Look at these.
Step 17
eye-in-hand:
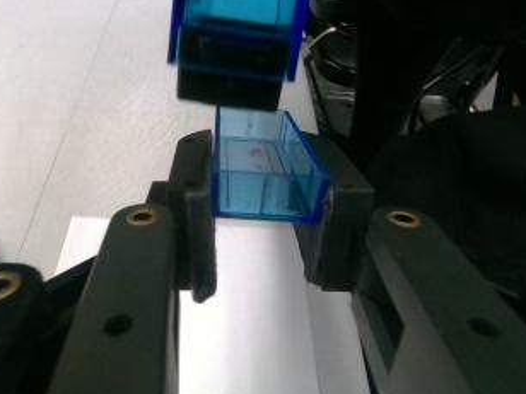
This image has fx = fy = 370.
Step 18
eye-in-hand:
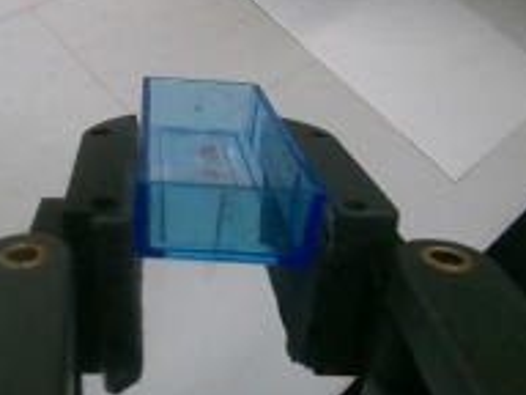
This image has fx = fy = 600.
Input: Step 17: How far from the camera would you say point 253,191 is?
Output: 9.0 centimeters.
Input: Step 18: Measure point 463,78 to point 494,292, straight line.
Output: 25.0 centimeters.
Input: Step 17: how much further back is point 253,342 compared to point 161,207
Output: 12.1 centimeters.
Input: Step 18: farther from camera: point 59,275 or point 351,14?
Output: Point 351,14.
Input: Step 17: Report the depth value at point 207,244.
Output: 8.6 centimeters.
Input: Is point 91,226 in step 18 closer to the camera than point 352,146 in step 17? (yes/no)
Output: Yes.
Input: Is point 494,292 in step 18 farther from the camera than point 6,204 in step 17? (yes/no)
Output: No.
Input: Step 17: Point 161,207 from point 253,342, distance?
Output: 14.4 centimeters.
